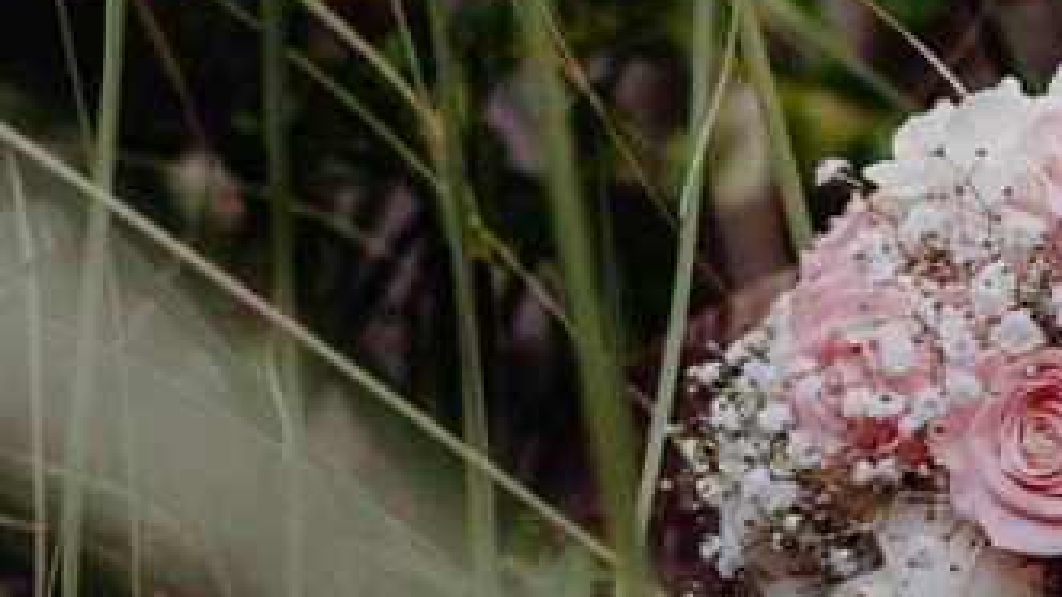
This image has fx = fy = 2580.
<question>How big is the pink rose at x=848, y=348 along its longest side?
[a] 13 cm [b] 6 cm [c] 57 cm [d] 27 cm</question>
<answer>[b] 6 cm</answer>
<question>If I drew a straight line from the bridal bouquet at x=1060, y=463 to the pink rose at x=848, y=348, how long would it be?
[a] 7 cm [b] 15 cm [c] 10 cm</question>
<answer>[a] 7 cm</answer>
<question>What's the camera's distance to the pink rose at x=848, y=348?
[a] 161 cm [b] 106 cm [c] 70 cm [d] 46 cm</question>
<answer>[c] 70 cm</answer>
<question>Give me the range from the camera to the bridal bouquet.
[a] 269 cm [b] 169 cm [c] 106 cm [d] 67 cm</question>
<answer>[d] 67 cm</answer>
